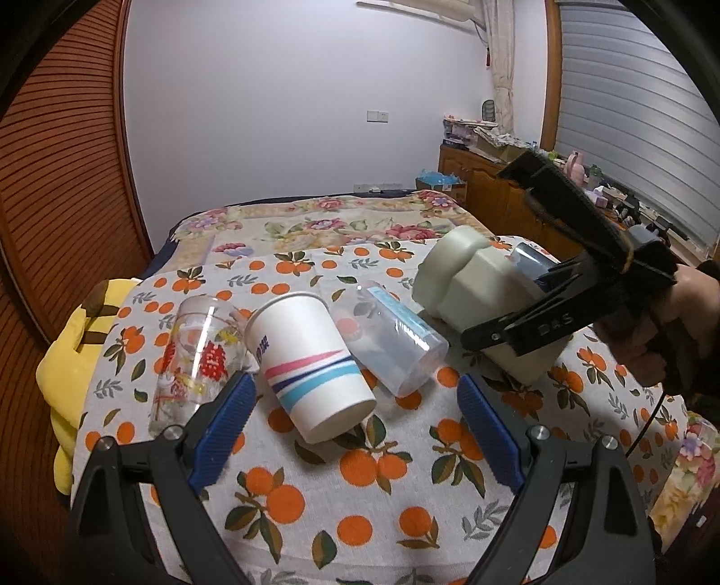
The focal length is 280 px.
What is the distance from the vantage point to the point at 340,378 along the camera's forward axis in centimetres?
15.1

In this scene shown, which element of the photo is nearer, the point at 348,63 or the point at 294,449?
the point at 294,449

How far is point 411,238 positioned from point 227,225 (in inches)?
29.21

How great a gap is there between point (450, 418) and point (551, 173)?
0.178 metres

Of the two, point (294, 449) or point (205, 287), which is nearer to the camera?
point (294, 449)

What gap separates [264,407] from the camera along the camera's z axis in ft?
0.610

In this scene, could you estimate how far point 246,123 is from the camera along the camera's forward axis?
1.537 meters

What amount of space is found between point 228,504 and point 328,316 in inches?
5.92

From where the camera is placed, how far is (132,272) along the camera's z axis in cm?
79.4

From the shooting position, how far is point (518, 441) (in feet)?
0.212

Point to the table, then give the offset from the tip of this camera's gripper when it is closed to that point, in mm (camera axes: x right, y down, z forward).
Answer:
(360,517), offset (2, 96, -2)

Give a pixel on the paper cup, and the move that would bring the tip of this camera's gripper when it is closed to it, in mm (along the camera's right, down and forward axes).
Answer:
[311,365], offset (-26, 3, 23)

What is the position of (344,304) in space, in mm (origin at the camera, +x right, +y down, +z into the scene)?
(-11, 4, 210)

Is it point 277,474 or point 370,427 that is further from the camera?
point 370,427

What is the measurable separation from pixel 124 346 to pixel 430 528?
12.34 inches

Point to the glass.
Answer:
(194, 355)

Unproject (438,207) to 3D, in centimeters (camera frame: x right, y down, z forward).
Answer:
(39.7, -45.2, 126.3)

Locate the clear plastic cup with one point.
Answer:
(391, 341)

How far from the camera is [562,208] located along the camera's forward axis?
0.382ft

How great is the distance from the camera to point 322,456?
16.0 cm

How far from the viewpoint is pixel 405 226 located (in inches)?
44.03
